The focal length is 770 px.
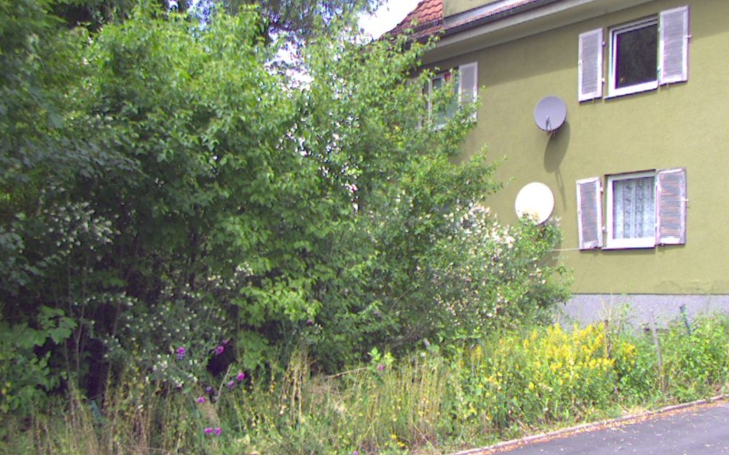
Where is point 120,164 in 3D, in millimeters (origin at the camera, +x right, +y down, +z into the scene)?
(-1831, -455, 5672)

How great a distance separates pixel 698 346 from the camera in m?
11.3

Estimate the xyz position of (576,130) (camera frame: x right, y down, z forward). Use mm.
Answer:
(4045, -1769, 15640)

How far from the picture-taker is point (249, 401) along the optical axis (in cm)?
655

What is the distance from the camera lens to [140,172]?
264 inches

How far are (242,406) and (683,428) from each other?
474 centimetres

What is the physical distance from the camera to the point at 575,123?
51.4ft

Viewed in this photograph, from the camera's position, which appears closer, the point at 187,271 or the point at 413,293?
the point at 187,271

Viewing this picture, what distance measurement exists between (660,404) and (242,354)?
5523 mm

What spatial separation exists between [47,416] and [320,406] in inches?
95.0

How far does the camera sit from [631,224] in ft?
49.7

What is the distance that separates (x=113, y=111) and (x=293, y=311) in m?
2.34

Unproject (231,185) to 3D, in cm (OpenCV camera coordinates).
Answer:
(-118, -35, 676)

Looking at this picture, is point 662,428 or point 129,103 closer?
point 129,103

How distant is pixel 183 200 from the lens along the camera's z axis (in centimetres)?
616

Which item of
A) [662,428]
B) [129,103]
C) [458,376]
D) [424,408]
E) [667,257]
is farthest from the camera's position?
[667,257]

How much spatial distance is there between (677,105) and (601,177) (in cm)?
174

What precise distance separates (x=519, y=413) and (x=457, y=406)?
79cm

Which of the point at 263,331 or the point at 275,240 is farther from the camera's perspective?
the point at 263,331

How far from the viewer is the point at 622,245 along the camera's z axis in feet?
48.9

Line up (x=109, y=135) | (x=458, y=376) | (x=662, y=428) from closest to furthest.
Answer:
1. (x=109, y=135)
2. (x=458, y=376)
3. (x=662, y=428)

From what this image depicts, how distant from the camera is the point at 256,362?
7.04m

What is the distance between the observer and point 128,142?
601 centimetres
